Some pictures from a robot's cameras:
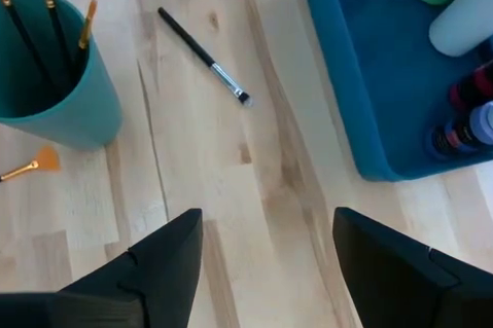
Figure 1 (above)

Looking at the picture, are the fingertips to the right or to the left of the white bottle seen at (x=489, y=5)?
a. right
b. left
b
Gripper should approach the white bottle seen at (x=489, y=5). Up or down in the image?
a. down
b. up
b
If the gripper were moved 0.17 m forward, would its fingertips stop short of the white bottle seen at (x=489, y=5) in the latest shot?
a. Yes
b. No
a
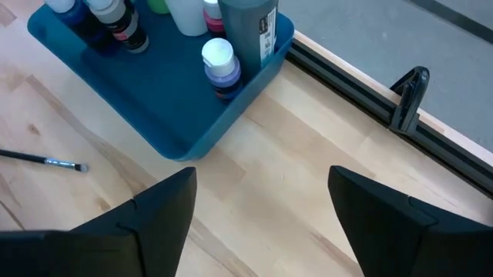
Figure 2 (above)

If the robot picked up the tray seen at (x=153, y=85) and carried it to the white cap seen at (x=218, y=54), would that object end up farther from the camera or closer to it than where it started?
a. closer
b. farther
a
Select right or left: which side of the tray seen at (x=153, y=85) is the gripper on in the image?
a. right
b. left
a
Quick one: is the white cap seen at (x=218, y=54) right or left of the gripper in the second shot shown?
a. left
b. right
a
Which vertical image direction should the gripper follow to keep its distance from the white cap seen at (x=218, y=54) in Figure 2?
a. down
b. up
a
